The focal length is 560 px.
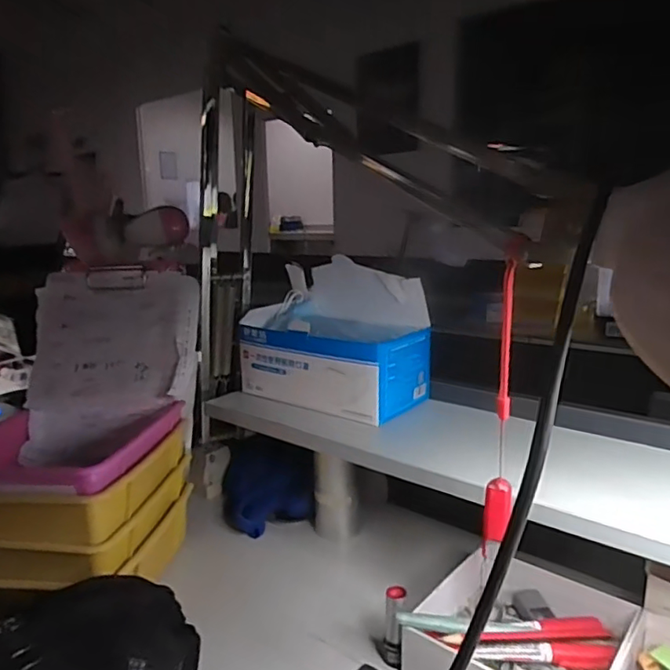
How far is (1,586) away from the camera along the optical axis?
44.5 centimetres

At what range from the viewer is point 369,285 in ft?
1.991

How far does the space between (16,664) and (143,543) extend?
16.3cm

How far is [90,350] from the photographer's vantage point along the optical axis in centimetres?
58.6

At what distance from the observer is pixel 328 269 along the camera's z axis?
0.641m

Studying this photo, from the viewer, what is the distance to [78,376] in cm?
57.8

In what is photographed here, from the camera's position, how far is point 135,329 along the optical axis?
0.572 m

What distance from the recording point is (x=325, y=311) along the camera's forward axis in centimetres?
66.8

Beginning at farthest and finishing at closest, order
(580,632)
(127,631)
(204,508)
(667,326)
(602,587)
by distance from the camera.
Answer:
(204,508) > (602,587) > (580,632) > (127,631) > (667,326)

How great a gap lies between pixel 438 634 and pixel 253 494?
0.289 meters

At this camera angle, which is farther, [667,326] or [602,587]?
[602,587]

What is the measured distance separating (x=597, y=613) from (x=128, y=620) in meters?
0.356

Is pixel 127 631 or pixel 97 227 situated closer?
pixel 127 631

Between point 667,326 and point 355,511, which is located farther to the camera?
point 355,511

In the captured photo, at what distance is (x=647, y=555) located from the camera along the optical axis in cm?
36.0

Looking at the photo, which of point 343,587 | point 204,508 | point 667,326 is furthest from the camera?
point 204,508

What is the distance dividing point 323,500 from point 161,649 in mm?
239

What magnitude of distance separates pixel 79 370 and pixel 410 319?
34.6 centimetres

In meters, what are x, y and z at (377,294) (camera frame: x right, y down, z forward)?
(0.046, -0.043, 0.602)

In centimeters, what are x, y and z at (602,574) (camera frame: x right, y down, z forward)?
(25.1, 22.5, 52.8)

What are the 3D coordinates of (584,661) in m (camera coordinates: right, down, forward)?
(0.179, 0.235, 0.404)

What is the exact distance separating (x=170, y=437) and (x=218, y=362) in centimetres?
12.5

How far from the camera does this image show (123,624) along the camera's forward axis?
1.276ft
